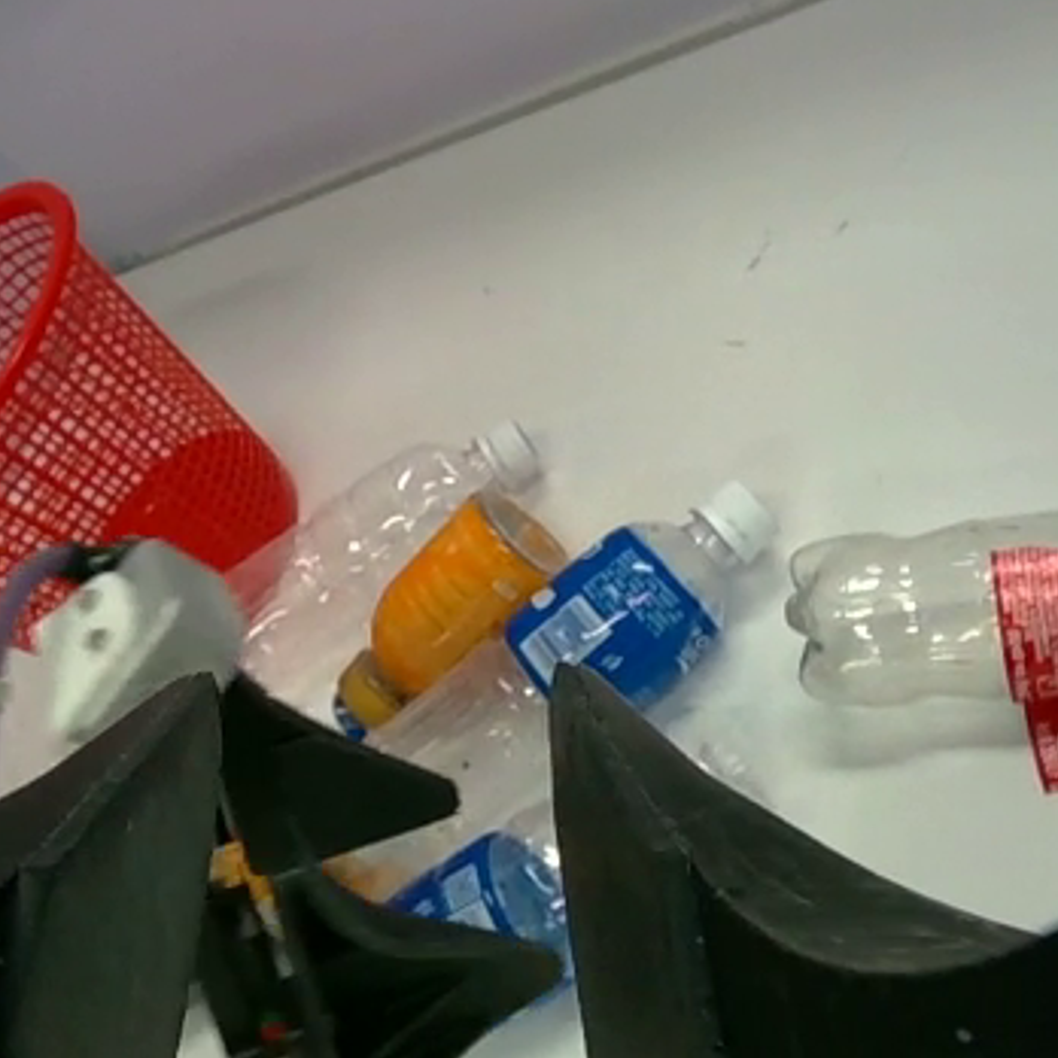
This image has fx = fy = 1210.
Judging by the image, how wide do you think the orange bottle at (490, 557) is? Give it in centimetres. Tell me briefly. Just about 5.1 centimeters.
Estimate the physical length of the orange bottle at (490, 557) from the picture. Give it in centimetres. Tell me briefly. Roughly 9.8 centimeters at its longest.
